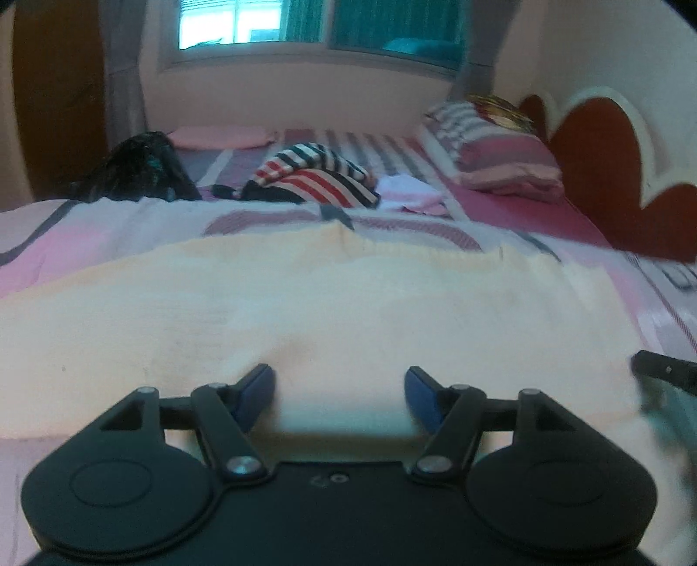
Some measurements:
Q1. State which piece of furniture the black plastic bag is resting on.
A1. The black plastic bag is on a bed.

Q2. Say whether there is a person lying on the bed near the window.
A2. No, nobody is lying on the bed near the window.

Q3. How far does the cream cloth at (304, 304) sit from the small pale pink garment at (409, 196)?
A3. 807 millimeters

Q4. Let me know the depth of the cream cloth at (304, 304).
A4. 205 millimeters

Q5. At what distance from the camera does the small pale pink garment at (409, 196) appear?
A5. 920 millimeters

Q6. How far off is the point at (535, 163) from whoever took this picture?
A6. 1064 millimeters

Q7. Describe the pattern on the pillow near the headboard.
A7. Stripes

